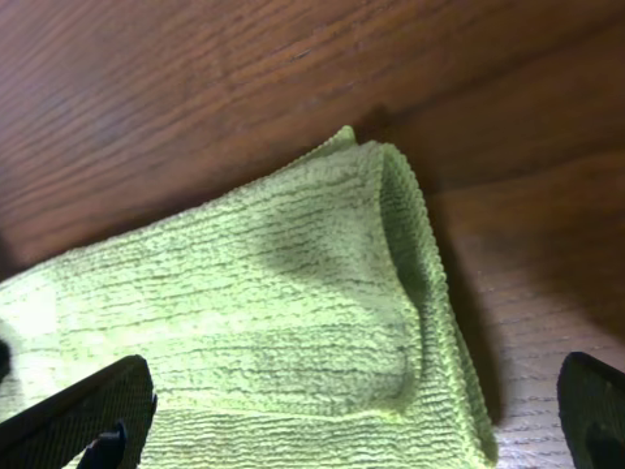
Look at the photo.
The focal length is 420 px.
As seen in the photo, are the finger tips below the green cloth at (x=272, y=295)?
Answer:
yes
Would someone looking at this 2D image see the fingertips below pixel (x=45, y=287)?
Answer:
yes
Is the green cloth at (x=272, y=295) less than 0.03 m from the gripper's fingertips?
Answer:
no
